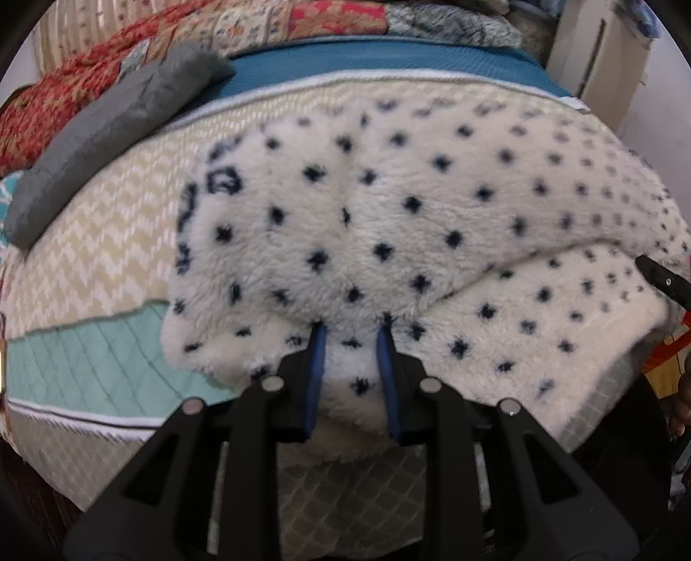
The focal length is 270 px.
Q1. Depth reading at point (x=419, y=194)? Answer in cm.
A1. 10.7 cm

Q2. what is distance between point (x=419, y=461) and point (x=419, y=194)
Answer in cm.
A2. 12.3 cm

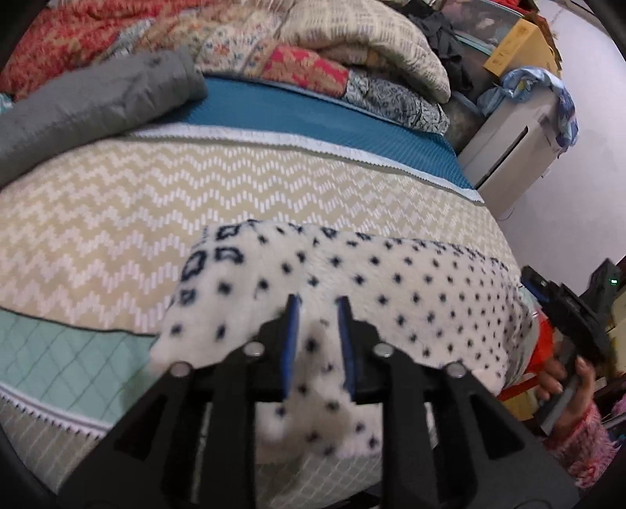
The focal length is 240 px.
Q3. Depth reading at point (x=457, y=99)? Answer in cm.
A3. 69.8 cm

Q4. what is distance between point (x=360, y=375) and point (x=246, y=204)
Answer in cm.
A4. 24.5 cm

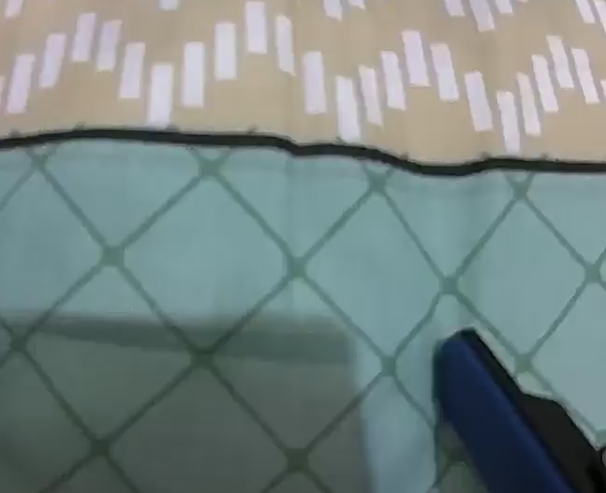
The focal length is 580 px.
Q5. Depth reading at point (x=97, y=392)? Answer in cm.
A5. 10.9 cm

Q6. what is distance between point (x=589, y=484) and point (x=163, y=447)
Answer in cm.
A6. 7.9 cm

